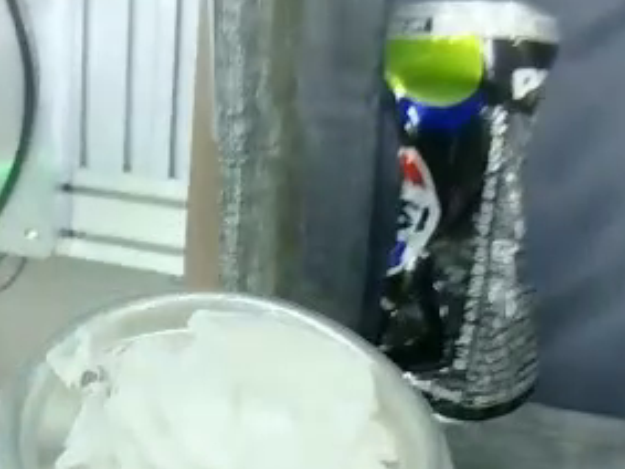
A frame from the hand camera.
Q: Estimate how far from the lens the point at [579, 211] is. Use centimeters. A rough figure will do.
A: 28 centimeters or so.
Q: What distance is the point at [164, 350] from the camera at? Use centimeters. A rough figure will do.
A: 10 centimeters from the camera.
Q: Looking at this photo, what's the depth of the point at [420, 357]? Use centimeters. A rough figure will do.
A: The depth is 26 centimeters.
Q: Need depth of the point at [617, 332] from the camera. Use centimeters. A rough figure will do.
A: Roughly 29 centimeters.
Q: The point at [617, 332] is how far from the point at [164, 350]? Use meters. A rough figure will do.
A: Just about 0.23 meters.
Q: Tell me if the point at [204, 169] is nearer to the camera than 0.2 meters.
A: No.
